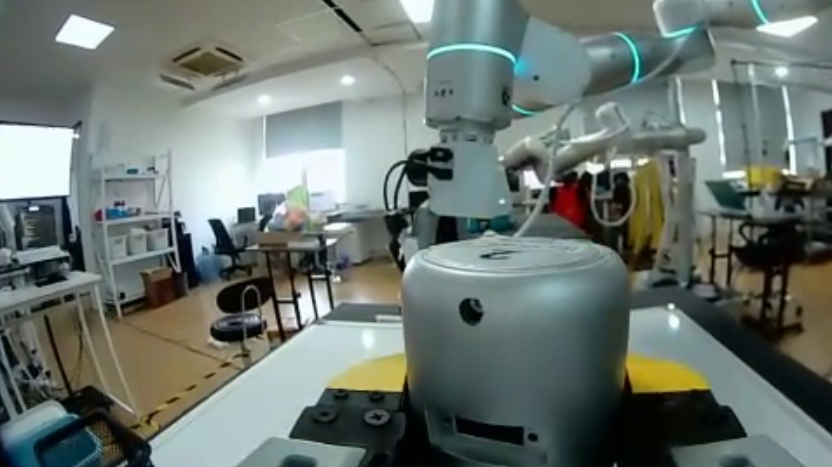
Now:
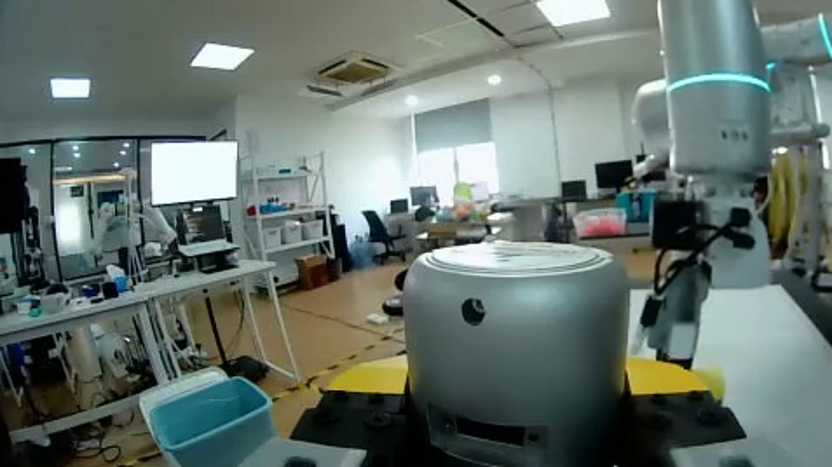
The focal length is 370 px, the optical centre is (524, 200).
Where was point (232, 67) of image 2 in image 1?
[93, 46]
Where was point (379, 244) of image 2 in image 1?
[225, 257]
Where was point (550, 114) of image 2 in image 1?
[402, 120]
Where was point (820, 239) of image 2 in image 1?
[692, 249]
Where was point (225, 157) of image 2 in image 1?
[60, 147]
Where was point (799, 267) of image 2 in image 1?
[670, 278]
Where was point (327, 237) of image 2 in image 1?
[172, 248]
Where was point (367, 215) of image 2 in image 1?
[213, 224]
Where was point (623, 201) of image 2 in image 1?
hidden
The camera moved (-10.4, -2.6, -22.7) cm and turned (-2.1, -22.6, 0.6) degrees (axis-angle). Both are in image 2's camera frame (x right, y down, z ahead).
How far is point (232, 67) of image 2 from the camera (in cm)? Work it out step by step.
In image 1: (93, 46)
Lens distortion: too large to triangulate
Depth ~ 281.7 cm
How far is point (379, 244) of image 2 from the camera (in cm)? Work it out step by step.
In image 1: (225, 257)
Lens distortion: too large to triangulate
Depth ~ 548.5 cm
